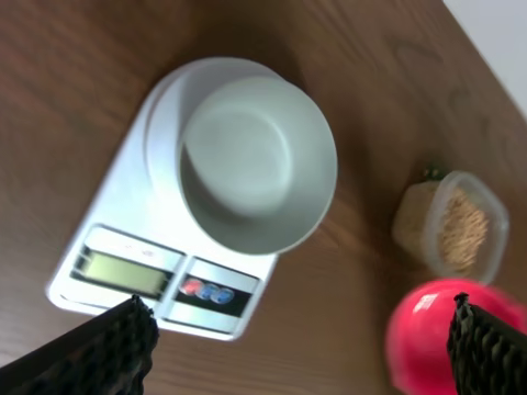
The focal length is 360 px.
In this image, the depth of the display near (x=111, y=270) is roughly 25 cm.
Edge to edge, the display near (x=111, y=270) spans 2 cm.
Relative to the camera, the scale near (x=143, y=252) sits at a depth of 26 cm.
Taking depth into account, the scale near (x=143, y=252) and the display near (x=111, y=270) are 2 cm apart.
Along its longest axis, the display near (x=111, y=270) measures 5 cm.
